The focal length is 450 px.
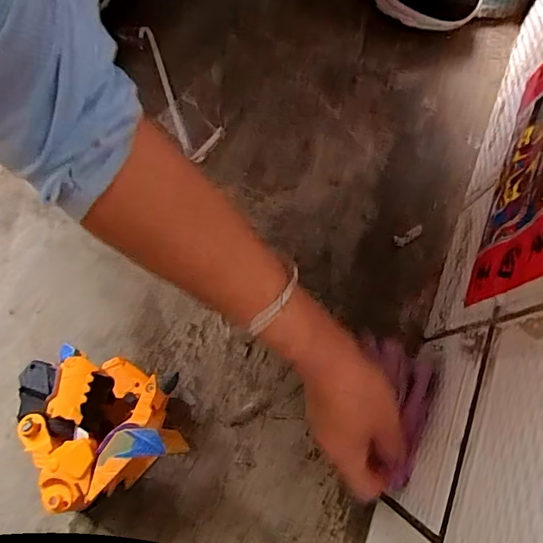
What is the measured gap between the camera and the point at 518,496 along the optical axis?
0.21 meters

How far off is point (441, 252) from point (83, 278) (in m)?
0.35

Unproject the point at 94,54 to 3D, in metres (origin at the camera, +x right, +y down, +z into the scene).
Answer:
(-0.085, -0.104, 0.215)

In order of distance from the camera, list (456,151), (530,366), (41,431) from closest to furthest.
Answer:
1. (530,366)
2. (41,431)
3. (456,151)

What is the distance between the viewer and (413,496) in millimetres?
318

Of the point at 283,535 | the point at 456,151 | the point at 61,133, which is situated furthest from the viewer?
the point at 456,151

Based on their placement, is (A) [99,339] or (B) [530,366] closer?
(B) [530,366]

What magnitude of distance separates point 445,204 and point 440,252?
0.05m

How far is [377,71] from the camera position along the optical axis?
508 millimetres

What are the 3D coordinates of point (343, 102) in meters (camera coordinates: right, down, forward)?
(0.080, -0.188, 0.499)

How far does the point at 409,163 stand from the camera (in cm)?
47.9

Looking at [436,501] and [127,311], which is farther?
[127,311]

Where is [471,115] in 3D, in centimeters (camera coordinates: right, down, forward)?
(21.9, -17.1, 49.3)

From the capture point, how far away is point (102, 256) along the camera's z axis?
0.45 m

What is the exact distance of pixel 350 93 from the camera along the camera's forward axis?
1.647ft

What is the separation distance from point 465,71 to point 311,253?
27.8cm

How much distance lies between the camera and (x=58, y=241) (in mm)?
452

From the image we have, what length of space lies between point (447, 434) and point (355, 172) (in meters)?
0.28

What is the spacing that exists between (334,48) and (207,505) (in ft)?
1.62

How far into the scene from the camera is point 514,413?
0.23 metres

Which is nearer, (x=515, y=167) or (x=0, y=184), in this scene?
(x=515, y=167)

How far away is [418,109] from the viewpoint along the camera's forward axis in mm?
497

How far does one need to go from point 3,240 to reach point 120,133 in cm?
29.3
